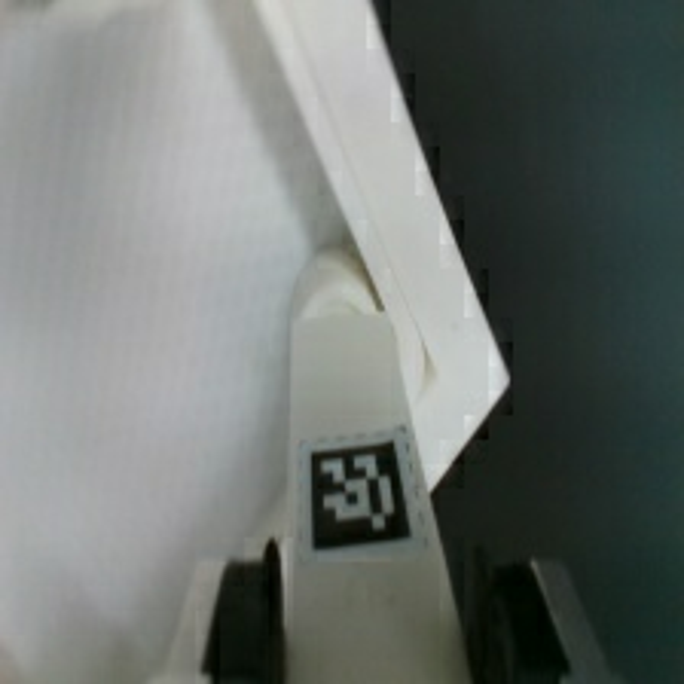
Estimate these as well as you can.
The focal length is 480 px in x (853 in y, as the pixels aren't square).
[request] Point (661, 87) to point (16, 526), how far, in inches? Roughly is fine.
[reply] 11 inches
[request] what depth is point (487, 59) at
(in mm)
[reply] 186 millimeters
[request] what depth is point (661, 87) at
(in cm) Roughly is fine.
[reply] 20 centimeters
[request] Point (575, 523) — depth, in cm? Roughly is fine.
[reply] 23 centimeters
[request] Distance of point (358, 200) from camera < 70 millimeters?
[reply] nope
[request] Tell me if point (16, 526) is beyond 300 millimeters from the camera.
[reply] nope
